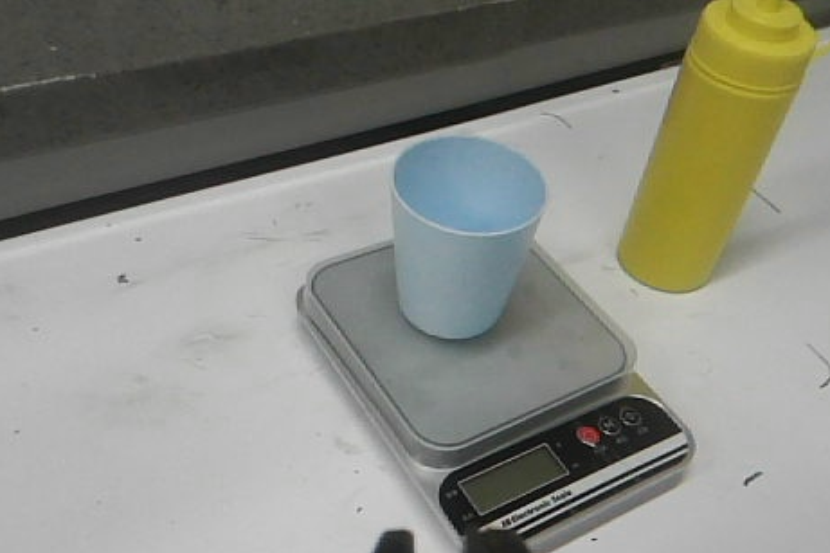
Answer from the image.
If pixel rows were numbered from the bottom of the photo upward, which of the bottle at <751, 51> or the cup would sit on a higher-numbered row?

the bottle

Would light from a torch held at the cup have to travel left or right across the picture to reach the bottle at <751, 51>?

right

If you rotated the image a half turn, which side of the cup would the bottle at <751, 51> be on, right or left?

left

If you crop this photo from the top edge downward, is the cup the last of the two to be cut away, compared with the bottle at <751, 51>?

yes

